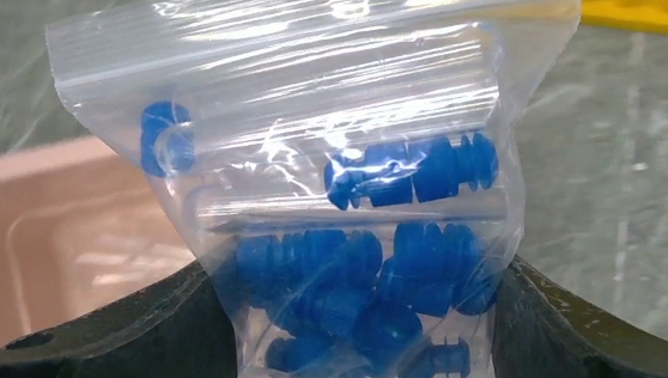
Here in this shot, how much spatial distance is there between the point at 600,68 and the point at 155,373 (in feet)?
1.251

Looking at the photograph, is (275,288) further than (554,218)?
No

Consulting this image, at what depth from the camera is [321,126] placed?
0.126m

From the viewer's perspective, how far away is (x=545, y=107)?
1.217ft

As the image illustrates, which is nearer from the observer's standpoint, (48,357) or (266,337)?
(48,357)

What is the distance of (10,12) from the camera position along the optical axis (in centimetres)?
41.6

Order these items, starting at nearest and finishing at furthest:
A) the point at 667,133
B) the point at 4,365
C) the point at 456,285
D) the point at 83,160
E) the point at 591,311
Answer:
the point at 4,365, the point at 591,311, the point at 456,285, the point at 83,160, the point at 667,133

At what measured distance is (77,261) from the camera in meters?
0.402

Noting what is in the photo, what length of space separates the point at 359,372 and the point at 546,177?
11.39 inches

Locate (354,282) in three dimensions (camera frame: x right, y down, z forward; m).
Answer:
(0.005, 0.022, 0.119)

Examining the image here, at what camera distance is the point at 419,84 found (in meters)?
0.124

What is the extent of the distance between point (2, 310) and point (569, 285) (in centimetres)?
38.3

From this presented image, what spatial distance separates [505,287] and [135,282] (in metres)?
0.340

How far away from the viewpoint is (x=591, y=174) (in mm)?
366

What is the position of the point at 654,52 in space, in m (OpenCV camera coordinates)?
(0.241, -0.104, 0.362)

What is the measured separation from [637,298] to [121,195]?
377 millimetres

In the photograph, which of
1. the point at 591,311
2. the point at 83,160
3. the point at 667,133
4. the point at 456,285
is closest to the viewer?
the point at 591,311

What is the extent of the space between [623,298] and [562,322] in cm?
33.7

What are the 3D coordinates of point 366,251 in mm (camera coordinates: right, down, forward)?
(8, 14, 117)

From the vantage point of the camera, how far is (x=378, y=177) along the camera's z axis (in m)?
0.117

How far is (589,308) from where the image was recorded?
9.0 cm

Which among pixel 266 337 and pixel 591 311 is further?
pixel 266 337

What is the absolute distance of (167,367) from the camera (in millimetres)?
90
